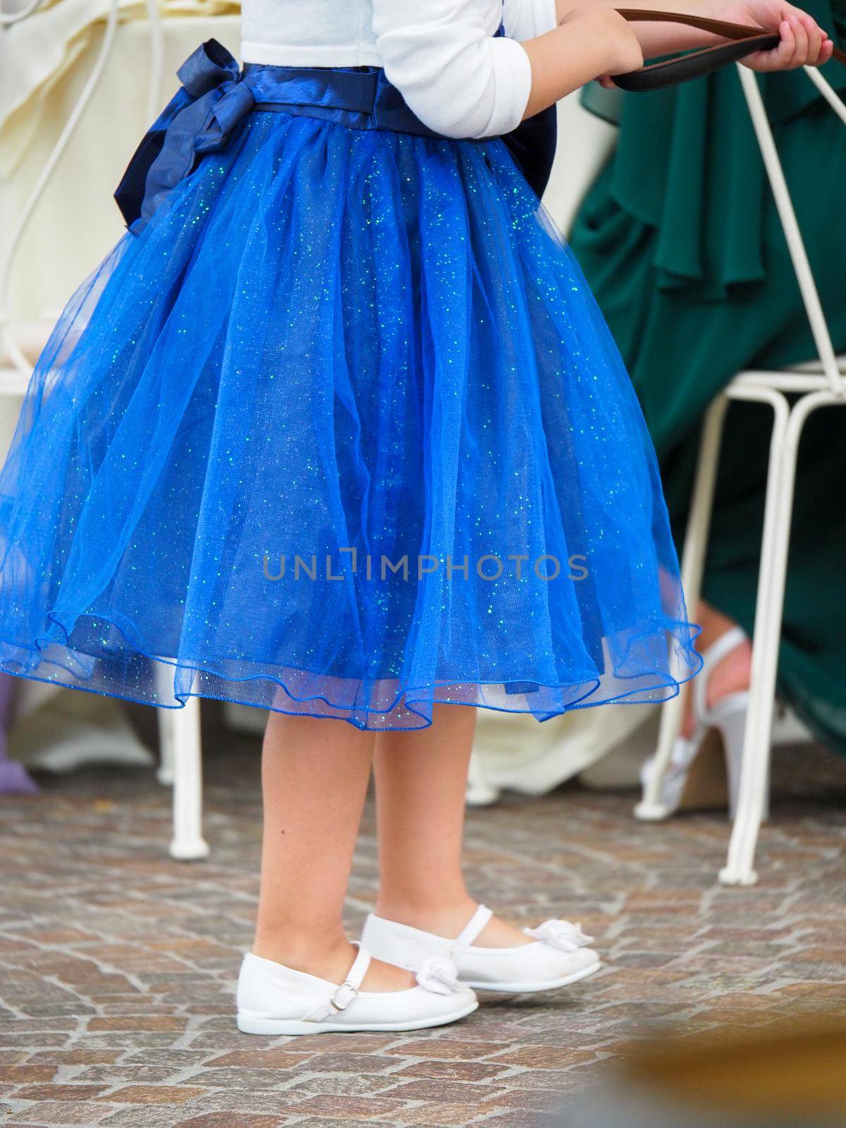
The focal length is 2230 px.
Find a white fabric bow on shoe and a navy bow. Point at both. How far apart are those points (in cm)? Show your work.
White fabric bow on shoe: pixel (561, 935), depth ~ 173.5 cm
Navy bow: pixel (185, 130), depth ~ 168.0 cm
Offset across the image ~ 67.8 cm
Depth offset = 173.5 - 168.0 = 5.5 cm
Total distance = sqrt(offset across the image**2 + depth offset**2) = sqrt(67.8**2 + 5.5**2) = 68.0 cm
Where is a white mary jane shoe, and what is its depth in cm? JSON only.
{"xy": [344, 1001], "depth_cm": 165.4}
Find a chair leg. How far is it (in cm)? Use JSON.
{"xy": [764, 646], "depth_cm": 210.3}
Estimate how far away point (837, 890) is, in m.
2.040
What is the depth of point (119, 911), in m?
2.025
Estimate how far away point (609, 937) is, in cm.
191.8
